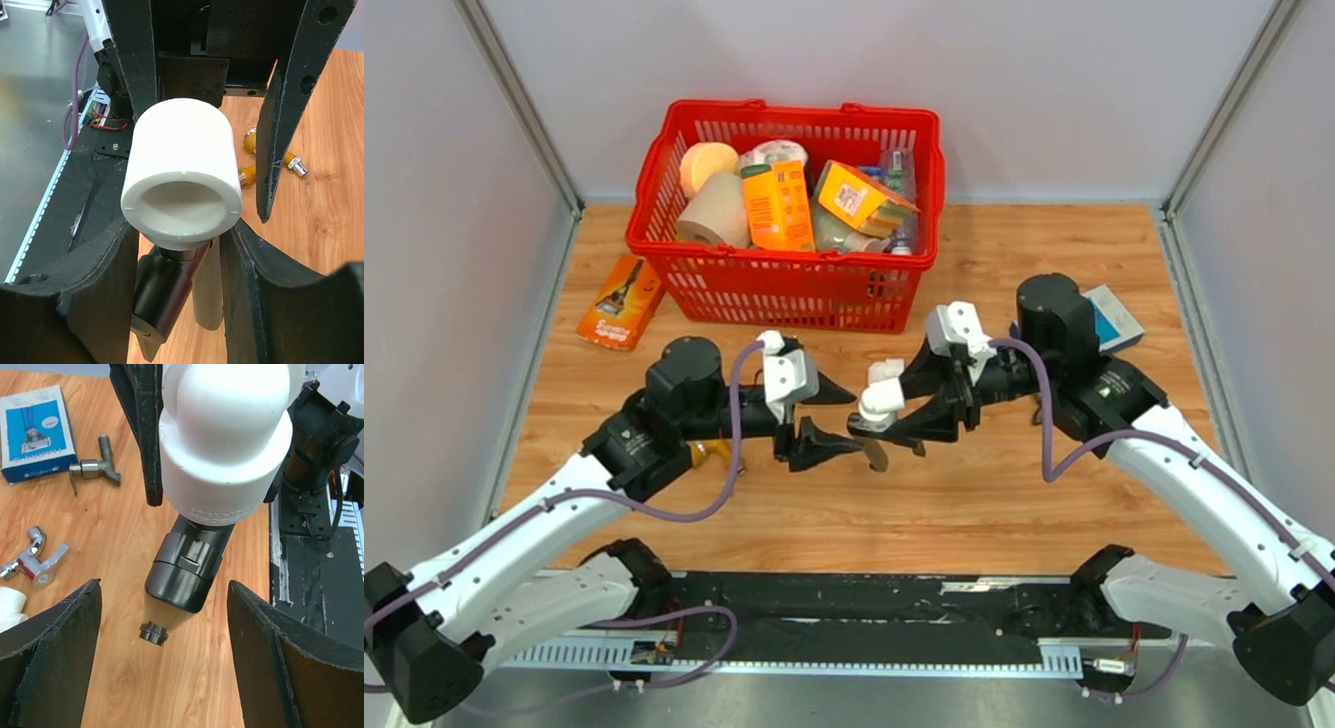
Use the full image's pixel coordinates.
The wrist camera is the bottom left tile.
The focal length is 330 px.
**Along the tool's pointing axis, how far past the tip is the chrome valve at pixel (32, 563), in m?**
Something like 0.169 meters.

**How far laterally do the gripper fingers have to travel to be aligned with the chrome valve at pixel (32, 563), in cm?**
Looks like 17.0 centimeters to the left.

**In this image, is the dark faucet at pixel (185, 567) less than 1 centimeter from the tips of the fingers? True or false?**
False.

